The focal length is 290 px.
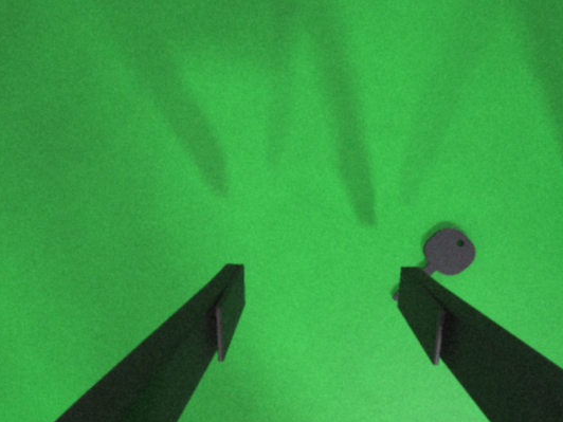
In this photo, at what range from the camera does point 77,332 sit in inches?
9.02

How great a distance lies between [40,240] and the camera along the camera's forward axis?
0.239 metres

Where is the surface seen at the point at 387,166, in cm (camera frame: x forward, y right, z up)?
(17.3, 6.4, 2.7)

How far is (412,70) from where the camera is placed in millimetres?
171

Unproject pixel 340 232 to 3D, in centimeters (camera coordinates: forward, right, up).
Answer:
(18.0, 3.7, -1.3)

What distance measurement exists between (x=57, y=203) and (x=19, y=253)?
5.3 cm

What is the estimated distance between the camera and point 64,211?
23.4 centimetres

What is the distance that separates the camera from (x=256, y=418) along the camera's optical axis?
0.191 meters

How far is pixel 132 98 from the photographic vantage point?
0.721ft

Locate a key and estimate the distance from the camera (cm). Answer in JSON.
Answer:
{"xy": [447, 253], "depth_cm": 16.0}

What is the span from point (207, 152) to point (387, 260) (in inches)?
5.38

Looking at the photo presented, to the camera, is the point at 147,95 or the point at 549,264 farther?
the point at 147,95

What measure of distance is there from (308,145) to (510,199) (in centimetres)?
12.0

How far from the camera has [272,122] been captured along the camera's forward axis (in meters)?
0.192

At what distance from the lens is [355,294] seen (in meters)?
0.177

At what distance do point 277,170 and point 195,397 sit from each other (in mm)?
165
